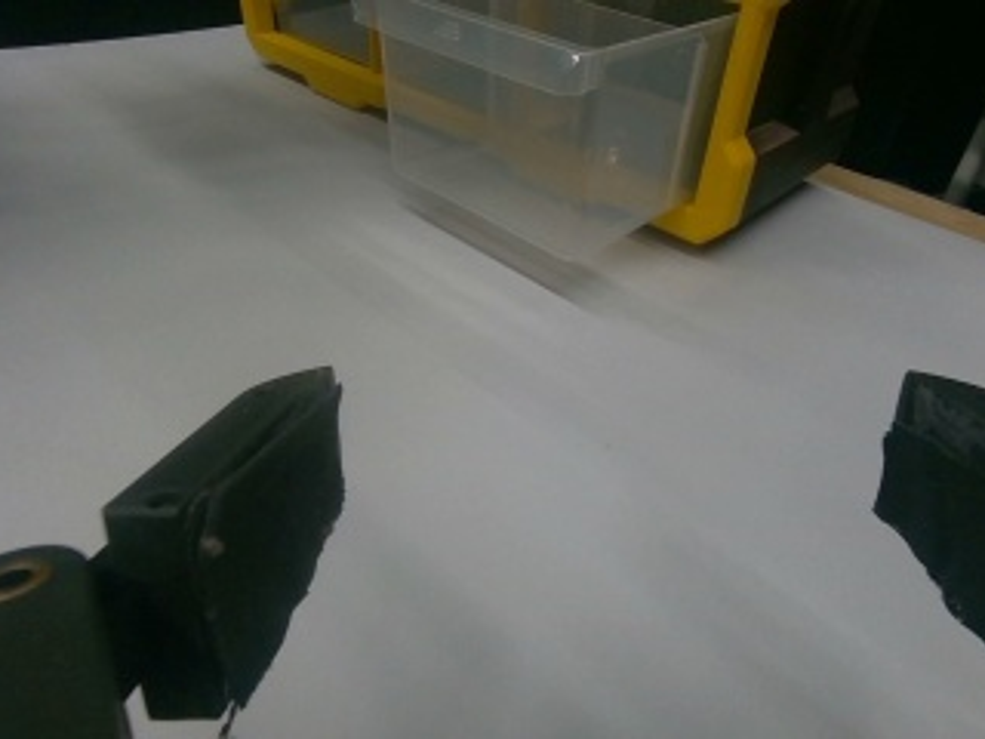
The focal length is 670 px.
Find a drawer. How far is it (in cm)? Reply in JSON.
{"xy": [540, 106], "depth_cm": 23.5}
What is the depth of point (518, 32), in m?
0.217
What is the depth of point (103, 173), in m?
0.339
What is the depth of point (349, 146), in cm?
39.1
